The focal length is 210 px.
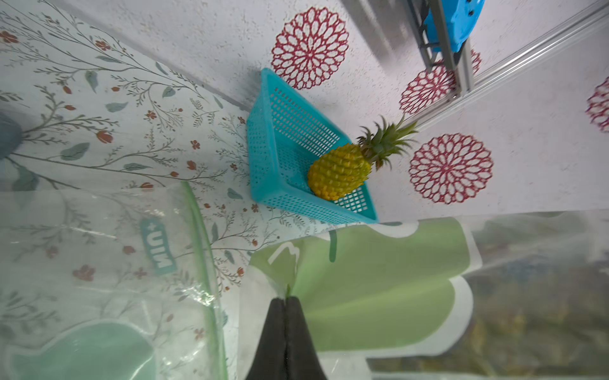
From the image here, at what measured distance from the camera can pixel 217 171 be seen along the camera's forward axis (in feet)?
1.158

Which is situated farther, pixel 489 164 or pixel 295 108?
pixel 489 164

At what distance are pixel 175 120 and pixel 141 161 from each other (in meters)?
0.092

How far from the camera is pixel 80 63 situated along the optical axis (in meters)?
0.272

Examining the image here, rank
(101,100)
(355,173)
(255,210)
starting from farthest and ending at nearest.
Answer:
1. (355,173)
2. (255,210)
3. (101,100)

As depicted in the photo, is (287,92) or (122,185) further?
(287,92)

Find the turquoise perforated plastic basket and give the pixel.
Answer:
(264, 148)

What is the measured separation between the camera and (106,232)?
221 millimetres

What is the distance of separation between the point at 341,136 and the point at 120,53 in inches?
19.56

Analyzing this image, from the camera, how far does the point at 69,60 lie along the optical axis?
0.264m

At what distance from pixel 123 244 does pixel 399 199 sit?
0.767m

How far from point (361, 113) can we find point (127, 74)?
1.808 feet

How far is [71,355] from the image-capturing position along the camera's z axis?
0.172m

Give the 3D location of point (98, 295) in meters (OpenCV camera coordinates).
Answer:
(-0.177, 0.094, 0.197)

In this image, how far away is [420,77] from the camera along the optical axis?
0.551 metres

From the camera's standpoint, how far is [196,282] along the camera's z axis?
0.853ft

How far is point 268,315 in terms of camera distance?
82 millimetres

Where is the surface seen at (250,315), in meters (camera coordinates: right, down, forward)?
(-0.027, 0.082, 0.147)
